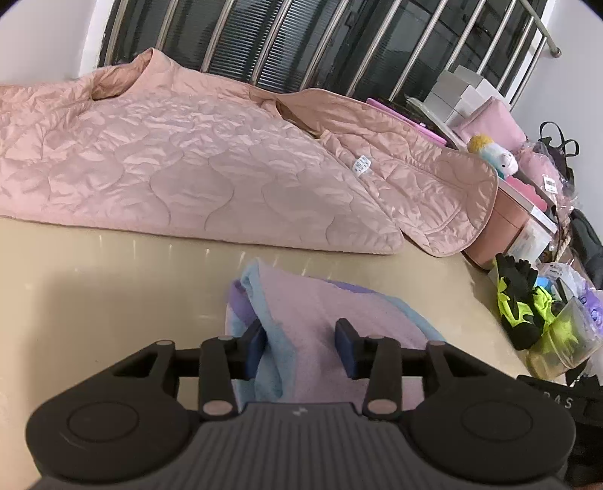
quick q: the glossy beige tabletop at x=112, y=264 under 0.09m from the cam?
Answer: Nope.
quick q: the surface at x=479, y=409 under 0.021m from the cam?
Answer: Nope.
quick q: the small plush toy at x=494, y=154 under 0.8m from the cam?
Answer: Yep.
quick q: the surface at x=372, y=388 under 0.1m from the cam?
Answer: Yep.
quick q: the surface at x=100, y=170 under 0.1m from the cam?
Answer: Nope.
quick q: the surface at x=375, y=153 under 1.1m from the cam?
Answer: Yep.
